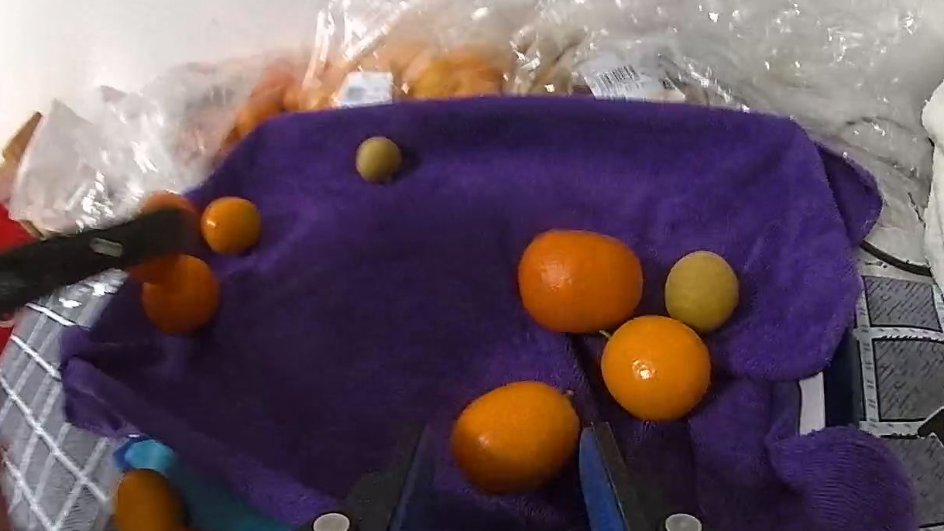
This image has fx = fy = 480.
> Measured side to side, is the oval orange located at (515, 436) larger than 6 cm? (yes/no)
no
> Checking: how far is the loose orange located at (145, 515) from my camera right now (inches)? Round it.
about 5 in
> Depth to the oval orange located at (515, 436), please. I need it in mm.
about 113 mm
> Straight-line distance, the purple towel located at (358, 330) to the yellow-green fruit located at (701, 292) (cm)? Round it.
about 13 cm
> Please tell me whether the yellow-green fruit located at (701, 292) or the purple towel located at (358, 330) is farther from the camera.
the purple towel
